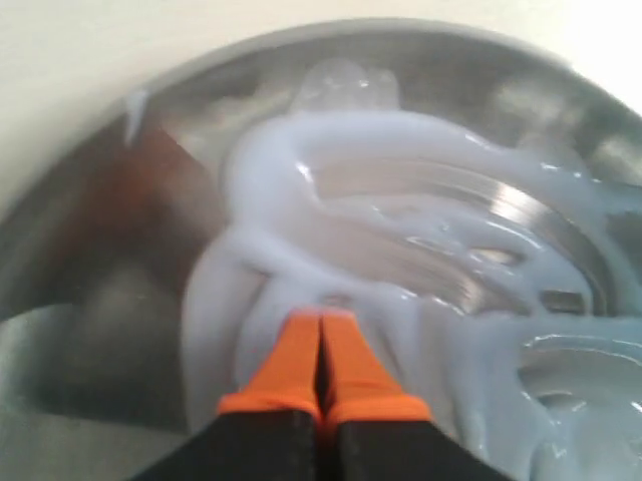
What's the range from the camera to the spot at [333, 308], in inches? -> 5.4 in
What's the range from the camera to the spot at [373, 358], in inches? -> 3.8 in
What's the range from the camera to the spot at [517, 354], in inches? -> 6.0 in
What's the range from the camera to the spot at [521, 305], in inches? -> 6.0 in
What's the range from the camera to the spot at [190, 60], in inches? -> 5.1 in
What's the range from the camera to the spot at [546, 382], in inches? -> 6.1 in
